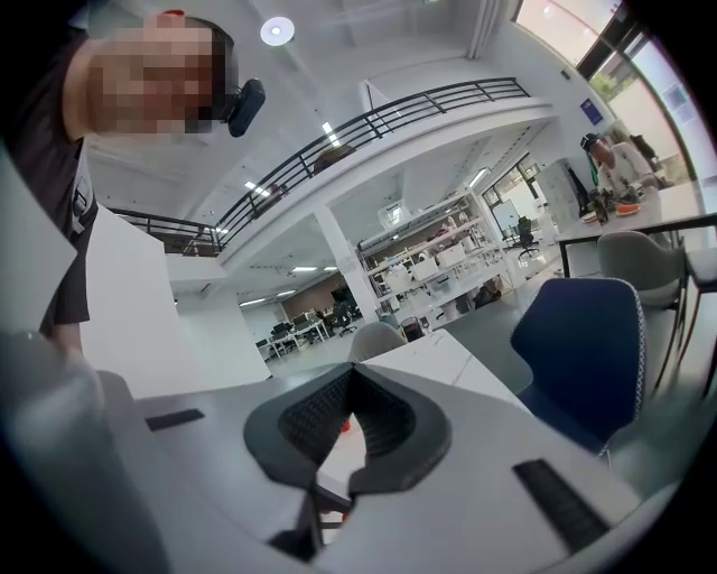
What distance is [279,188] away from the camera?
9.395 ft

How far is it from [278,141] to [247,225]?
9.620ft

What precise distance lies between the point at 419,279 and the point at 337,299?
4669 mm

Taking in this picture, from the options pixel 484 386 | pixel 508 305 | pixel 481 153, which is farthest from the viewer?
pixel 481 153

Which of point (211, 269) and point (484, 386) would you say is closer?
point (484, 386)

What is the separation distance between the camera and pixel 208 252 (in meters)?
3.07

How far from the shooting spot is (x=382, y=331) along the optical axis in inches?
37.60

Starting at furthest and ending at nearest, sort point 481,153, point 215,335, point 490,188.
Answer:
point 490,188, point 215,335, point 481,153

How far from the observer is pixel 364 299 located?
2.36 meters

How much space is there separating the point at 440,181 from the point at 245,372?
23.361 feet

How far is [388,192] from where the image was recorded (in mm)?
3335

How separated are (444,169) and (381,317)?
11.574ft

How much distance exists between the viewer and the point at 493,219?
17.744 feet

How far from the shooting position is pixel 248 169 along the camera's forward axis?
407.5cm

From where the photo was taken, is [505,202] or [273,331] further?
[273,331]

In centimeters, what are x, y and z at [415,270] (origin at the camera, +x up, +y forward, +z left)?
(17.4, 222.0, -77.7)

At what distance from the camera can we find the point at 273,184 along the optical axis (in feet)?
9.30

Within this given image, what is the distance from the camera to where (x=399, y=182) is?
117.73 inches

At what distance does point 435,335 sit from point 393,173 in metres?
2.53

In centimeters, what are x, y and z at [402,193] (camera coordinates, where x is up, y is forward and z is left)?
(192.0, 329.2, -95.9)

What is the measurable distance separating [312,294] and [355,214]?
408.8cm

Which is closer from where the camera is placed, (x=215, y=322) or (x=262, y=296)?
(x=215, y=322)

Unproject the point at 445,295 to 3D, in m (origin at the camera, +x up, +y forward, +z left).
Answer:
(-0.173, 2.301, -1.277)
